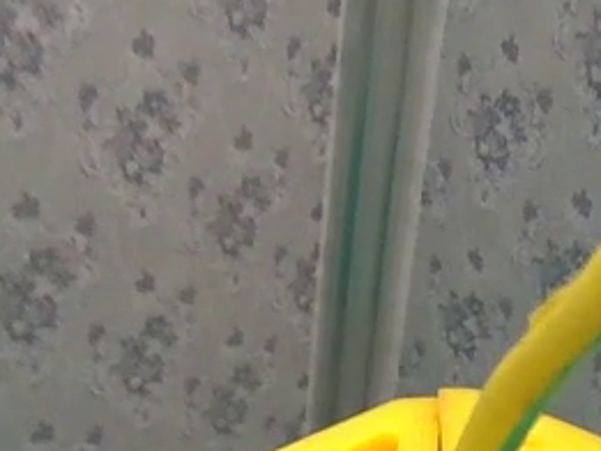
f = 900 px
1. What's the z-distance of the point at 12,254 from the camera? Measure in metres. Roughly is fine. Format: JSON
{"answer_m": 0.42}
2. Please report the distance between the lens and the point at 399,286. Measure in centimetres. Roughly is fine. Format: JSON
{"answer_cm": 57}
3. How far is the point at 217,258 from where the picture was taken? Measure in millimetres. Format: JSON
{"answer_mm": 506}
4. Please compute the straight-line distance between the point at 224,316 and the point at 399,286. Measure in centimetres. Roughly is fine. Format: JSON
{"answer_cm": 11}
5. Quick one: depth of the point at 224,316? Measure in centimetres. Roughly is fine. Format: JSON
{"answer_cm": 53}
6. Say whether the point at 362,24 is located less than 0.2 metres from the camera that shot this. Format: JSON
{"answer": false}
